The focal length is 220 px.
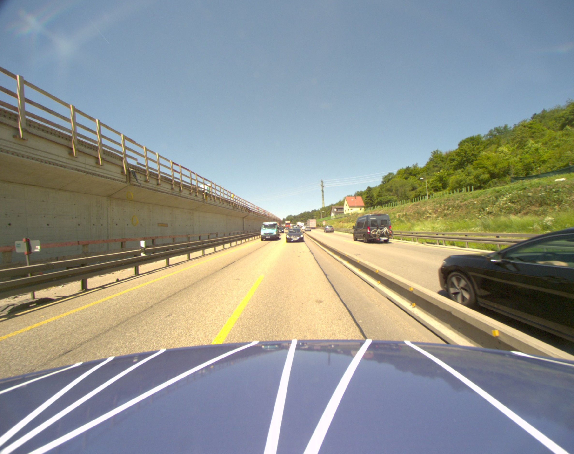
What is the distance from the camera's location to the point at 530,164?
4016cm

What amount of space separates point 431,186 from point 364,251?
57794 millimetres

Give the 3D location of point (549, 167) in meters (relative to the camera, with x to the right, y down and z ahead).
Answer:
(46.83, -10.57, 37.48)

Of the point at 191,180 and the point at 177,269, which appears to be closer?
the point at 177,269

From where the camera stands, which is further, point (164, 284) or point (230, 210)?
point (230, 210)

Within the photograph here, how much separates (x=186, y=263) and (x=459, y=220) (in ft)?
106

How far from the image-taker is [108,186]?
1075cm

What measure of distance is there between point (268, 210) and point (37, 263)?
196 feet

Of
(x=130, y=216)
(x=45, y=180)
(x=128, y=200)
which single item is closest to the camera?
(x=45, y=180)

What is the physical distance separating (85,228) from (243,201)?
26571 mm

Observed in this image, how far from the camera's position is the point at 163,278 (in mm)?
7972

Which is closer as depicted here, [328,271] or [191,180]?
[328,271]

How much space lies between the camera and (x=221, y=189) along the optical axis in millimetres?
25454

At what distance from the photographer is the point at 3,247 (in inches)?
300

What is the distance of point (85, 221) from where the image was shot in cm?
1050

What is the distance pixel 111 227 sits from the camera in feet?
39.1

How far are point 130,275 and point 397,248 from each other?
15.0 meters

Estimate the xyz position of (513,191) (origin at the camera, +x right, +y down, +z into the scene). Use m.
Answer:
(27.77, -4.33, 25.88)

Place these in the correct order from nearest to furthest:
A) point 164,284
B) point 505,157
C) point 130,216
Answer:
point 164,284 < point 130,216 < point 505,157

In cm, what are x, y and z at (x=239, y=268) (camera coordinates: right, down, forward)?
(-198, 177, 938)

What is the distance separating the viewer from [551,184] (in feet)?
74.4

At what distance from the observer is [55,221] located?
9265mm

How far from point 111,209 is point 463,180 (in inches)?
2373
